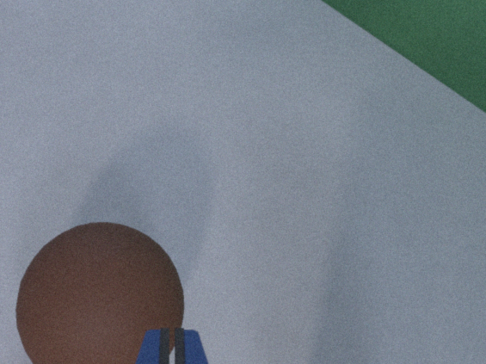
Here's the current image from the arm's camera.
The straight-line distance between the gripper tips and the ball at (x=97, y=296) is 8.2 cm.
With respect to the fingers, the spot at (x=275, y=137) is located on the right.
In the gripper's forward direction, the gap from the tips to the spot at (x=21, y=249) measures 15.0 cm.
Measured sideways from the fingers, the position of the spot at (x=21, y=249) is 7.4 cm to the left.
